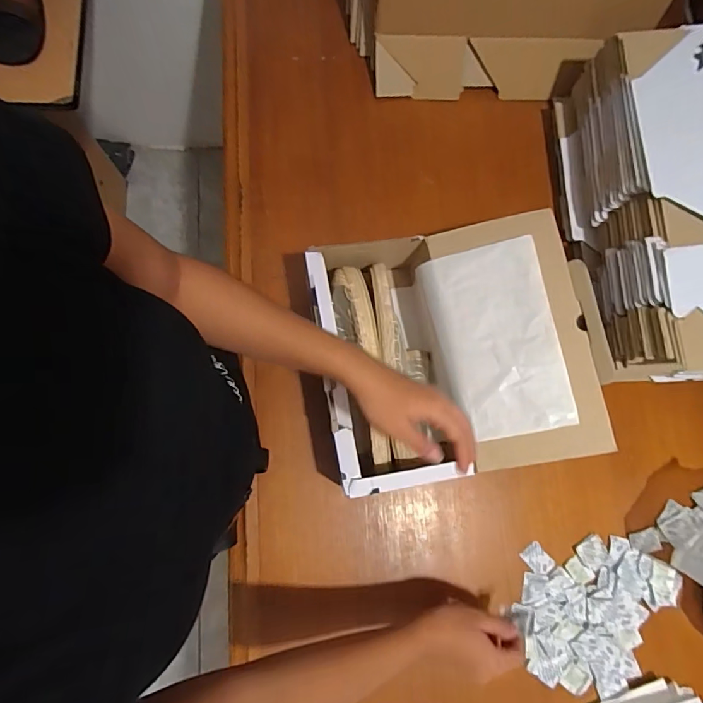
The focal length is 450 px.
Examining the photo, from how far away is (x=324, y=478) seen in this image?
574 mm

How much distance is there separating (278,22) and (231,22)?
0.074m

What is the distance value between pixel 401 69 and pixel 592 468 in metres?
0.636

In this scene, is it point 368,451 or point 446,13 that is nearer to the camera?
point 368,451

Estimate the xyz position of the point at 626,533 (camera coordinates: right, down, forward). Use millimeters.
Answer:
(367, 243, 596)

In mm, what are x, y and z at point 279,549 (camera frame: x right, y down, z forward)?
(-89, 246, 552)

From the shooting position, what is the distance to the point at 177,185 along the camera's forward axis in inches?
58.98

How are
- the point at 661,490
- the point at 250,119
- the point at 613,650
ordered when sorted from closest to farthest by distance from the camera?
the point at 613,650 → the point at 661,490 → the point at 250,119

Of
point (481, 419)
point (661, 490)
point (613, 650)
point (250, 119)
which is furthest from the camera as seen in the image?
point (250, 119)

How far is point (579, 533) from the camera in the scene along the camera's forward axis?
587mm

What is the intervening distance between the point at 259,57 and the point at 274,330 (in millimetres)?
535

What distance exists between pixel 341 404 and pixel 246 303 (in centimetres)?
16.5

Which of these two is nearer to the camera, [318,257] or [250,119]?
[318,257]

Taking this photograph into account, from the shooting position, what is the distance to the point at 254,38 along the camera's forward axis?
71.1cm

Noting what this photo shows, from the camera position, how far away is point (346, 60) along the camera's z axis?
2.275 ft

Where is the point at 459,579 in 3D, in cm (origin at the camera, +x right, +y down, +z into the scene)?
(13.7, 28.8, 56.4)

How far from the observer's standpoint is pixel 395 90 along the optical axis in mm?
680

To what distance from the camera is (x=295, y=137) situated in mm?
668

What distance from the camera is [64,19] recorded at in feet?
2.888

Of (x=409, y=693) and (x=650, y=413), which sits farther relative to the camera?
(x=650, y=413)

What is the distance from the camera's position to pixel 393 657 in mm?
415

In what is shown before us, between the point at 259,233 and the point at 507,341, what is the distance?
1.202ft

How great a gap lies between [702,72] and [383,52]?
0.408 metres
